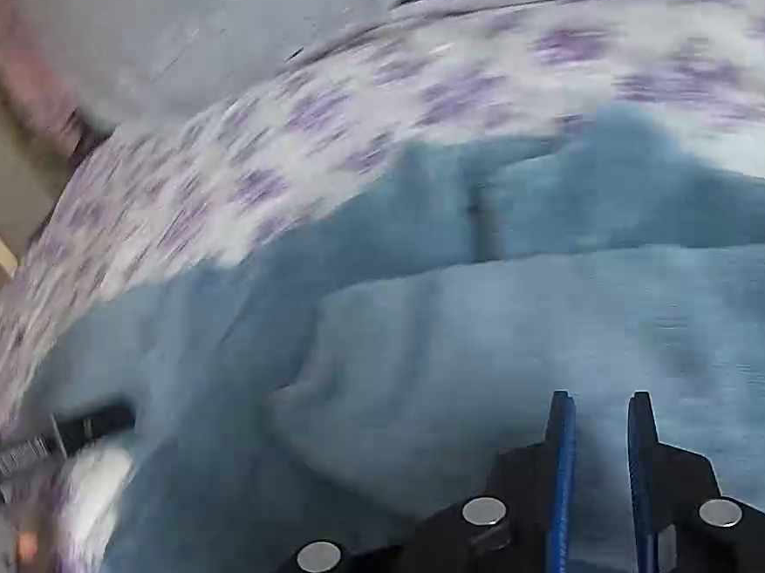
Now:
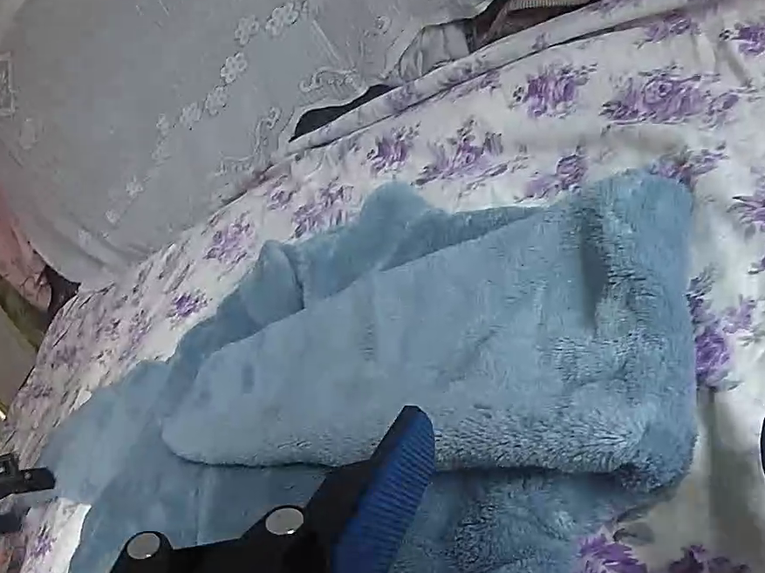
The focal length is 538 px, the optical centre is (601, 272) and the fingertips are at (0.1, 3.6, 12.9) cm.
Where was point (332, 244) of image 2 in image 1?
[548, 171]
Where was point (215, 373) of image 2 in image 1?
[352, 330]
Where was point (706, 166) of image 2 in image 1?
out of view
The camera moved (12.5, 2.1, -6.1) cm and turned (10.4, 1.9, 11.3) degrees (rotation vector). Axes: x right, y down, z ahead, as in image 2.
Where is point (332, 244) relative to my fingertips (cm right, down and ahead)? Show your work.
In image 1: (548, 171)
Lens distortion: too large to triangulate
Depth by eye ≈ 29.2 cm
Right of the camera ≈ -16.0 cm
Down from the camera ≈ -1.6 cm
Offset = (right, down, depth) - fingertips = (-16.0, -1.6, 29.2) - (0.1, 3.6, 12.9) = (-16.1, -5.2, 16.3) cm
Would closing now pinch that exact spot? no
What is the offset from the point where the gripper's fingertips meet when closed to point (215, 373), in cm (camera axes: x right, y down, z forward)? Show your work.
In image 1: (352, 330)
Lens distortion: too large to triangulate
Depth by eye ≈ 22.3 cm
Right of the camera ≈ -20.1 cm
Down from the camera ≈ 5.3 cm
Offset = (right, down, depth) - fingertips = (-20.1, 5.3, 22.3) - (0.1, 3.6, 12.9) = (-20.2, 1.7, 9.4) cm
Would closing now pinch that exact spot? no
